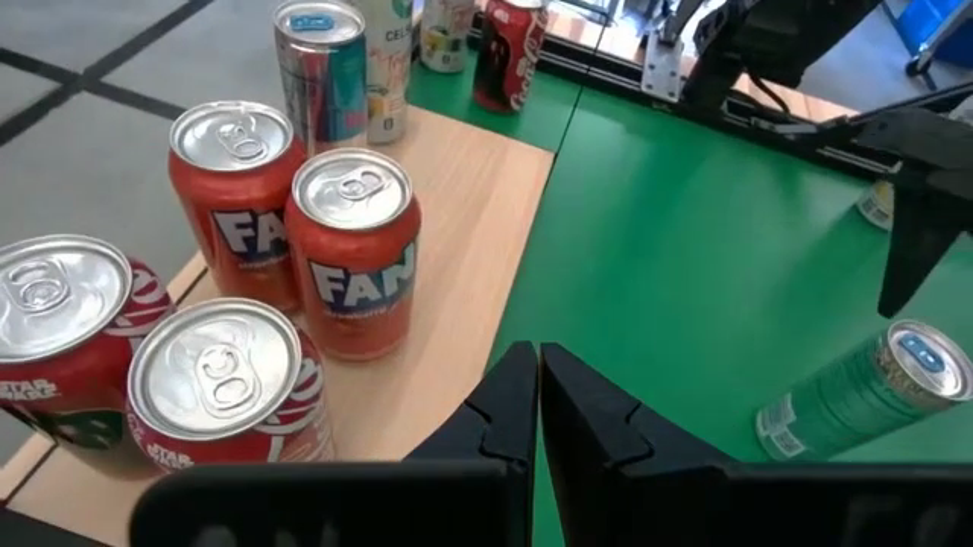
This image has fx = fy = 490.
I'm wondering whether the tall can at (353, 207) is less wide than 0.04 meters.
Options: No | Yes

No

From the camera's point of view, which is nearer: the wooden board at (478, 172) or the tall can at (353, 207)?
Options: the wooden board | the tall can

the tall can

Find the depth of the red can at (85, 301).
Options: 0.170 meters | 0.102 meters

0.170 meters

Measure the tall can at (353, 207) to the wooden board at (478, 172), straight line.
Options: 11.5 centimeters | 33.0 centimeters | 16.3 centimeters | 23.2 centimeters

23.2 centimeters

